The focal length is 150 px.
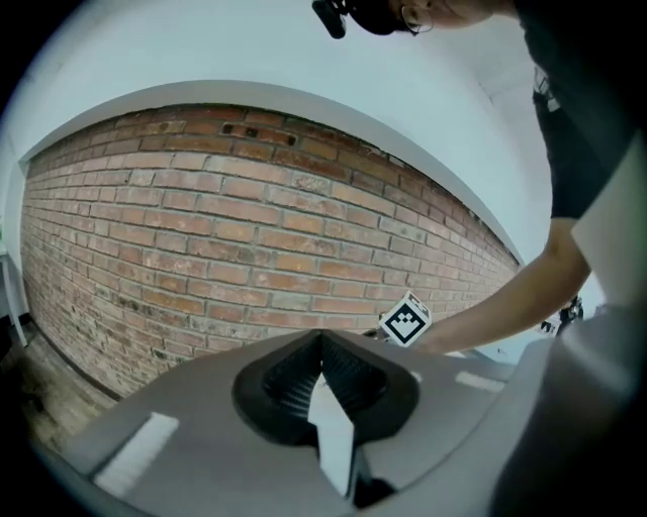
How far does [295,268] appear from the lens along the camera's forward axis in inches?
16.88

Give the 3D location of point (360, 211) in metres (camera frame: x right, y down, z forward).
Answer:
(0.118, -0.144, 0.460)

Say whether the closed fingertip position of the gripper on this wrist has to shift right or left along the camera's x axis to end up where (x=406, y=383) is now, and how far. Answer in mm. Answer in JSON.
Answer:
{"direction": "right", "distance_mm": 23}

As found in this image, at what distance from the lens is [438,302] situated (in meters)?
0.634

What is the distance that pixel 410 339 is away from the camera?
21.4cm

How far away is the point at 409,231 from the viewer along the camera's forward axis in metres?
0.524

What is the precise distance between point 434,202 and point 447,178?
5.24 inches

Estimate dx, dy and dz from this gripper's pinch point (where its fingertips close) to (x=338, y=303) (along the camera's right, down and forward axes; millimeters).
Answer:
(42, 96, 369)

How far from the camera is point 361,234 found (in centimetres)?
47.1

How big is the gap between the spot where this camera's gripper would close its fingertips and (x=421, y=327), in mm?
196

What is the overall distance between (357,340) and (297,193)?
404mm

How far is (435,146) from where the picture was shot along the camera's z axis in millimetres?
346

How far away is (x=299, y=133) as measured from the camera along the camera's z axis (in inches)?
14.85

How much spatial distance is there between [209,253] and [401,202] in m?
0.637

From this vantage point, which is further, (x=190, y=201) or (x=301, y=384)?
(x=190, y=201)

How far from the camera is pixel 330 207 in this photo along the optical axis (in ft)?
1.420

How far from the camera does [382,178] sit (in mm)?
465

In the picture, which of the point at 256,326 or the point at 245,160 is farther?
the point at 256,326

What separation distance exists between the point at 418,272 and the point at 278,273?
0.533m

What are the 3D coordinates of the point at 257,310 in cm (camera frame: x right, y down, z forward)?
(-19.1, 15.6, 41.3)

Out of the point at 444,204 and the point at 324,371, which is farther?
the point at 444,204

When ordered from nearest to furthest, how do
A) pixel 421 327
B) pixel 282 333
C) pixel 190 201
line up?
pixel 421 327
pixel 190 201
pixel 282 333

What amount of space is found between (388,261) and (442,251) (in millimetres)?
328

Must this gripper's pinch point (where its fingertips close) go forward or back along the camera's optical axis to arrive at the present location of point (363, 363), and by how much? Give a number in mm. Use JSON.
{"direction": "back", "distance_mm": 46}

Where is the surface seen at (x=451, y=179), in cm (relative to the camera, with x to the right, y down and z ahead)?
(46.7, -28.4, 42.0)

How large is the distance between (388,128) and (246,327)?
2.249 ft

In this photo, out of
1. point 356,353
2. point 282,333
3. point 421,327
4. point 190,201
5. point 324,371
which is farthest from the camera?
point 282,333
